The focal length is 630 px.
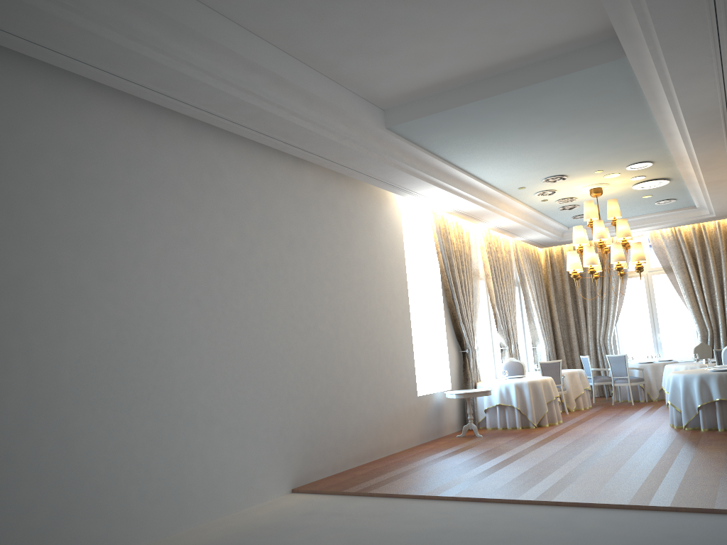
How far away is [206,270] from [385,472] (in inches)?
136

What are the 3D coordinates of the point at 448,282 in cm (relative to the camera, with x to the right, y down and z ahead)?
(160, 19, 1188)

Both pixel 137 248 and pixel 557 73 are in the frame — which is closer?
pixel 137 248

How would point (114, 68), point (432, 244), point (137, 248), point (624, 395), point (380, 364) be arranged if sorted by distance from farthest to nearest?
point (624, 395), point (432, 244), point (380, 364), point (137, 248), point (114, 68)

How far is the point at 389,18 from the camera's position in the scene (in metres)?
5.88

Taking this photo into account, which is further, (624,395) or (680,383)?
(624,395)

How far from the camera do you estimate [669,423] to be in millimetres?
10340

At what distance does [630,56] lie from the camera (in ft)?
21.0

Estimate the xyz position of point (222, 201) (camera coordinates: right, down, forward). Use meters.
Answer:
(-1.58, -0.80, 7.06)

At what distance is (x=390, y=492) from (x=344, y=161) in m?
4.21

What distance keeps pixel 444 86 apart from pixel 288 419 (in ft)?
14.3

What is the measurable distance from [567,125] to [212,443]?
6.01 metres

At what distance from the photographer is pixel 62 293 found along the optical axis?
5.25m

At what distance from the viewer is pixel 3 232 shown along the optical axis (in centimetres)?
490

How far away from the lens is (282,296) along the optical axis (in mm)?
7740

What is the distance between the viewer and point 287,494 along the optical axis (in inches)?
286

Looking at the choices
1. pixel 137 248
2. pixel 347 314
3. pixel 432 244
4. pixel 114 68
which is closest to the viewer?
pixel 114 68

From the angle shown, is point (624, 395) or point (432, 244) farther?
point (624, 395)

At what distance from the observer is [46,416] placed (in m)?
4.99

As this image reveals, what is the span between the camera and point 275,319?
7.56 metres

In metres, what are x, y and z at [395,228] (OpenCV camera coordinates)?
(0.53, -0.74, 10.54)

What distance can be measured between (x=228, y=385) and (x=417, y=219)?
6.40m

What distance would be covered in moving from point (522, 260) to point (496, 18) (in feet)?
33.8
